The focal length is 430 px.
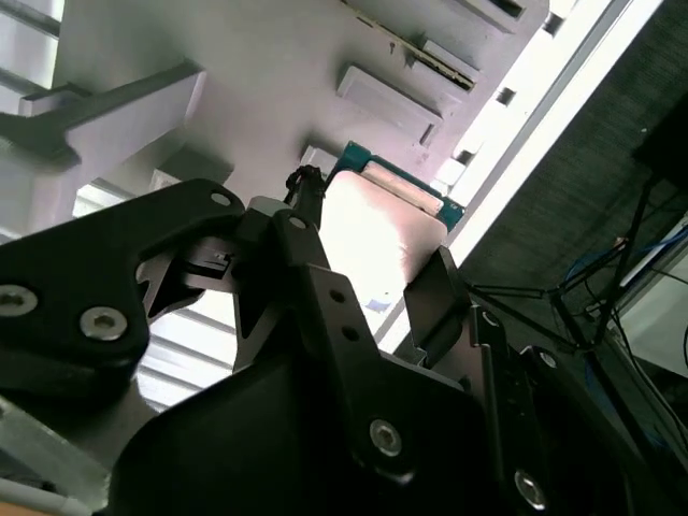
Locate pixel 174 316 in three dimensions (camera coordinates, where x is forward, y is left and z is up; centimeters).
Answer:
(33.1, 13.1, -4.8)

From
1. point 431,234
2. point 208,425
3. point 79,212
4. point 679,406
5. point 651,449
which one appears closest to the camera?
point 208,425

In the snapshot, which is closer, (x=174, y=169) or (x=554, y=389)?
(x=554, y=389)

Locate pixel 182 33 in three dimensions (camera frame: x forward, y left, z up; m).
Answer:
(0.222, 0.084, 0.116)

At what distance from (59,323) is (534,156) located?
0.255 m

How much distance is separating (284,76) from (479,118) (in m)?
0.112

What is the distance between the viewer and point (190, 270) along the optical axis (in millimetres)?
105

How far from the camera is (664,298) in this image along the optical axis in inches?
44.56

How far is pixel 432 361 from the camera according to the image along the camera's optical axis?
128 mm

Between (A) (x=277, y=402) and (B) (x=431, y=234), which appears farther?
(B) (x=431, y=234)

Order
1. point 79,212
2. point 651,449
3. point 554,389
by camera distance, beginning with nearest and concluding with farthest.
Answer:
point 554,389
point 79,212
point 651,449

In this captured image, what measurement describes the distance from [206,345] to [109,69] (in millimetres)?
211

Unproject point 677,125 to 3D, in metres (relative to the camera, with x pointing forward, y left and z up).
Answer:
(1.026, -0.817, 0.315)

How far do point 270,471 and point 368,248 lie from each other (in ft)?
0.315

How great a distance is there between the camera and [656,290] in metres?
1.121

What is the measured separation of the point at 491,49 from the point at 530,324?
952 millimetres

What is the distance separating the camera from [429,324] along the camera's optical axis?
13.8cm

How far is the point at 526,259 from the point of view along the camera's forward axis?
1.253 meters

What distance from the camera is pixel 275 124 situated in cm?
24.4

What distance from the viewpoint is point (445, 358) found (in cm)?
11.9

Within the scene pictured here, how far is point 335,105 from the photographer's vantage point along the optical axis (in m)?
0.237

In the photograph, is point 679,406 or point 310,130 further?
point 679,406
